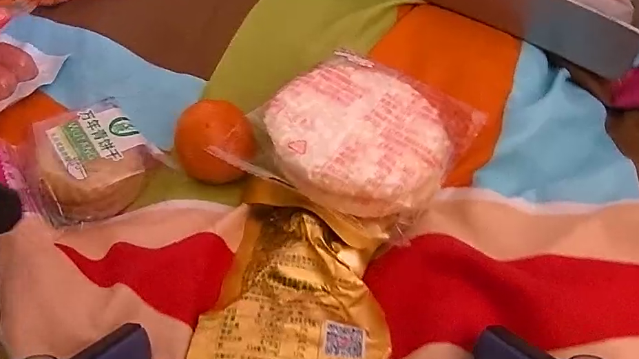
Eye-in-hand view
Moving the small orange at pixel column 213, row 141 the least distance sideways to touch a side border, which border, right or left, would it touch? left
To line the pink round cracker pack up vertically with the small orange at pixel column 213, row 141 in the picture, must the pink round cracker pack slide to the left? yes
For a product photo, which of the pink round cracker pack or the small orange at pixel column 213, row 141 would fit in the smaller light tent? the small orange
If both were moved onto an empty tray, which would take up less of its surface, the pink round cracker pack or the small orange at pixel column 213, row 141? the small orange
